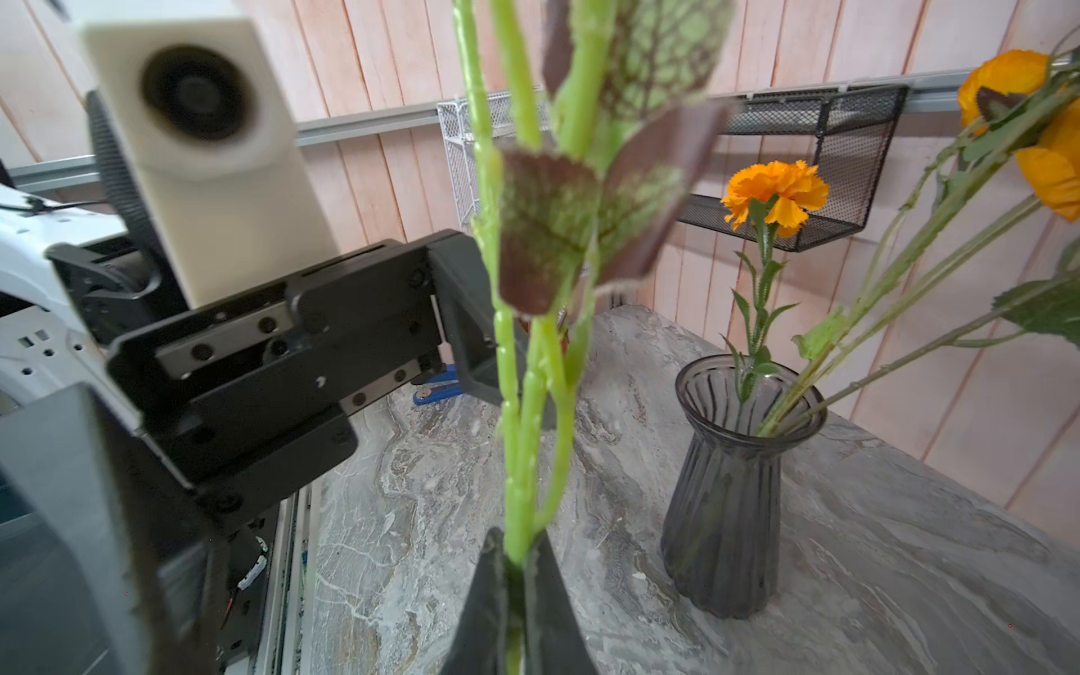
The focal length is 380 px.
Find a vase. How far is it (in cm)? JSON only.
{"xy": [721, 521], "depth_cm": 29.9}
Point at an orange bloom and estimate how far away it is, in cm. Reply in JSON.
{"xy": [793, 181], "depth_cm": 29.4}
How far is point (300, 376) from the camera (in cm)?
13.7
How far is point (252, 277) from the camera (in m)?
0.13
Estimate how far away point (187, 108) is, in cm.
9.2
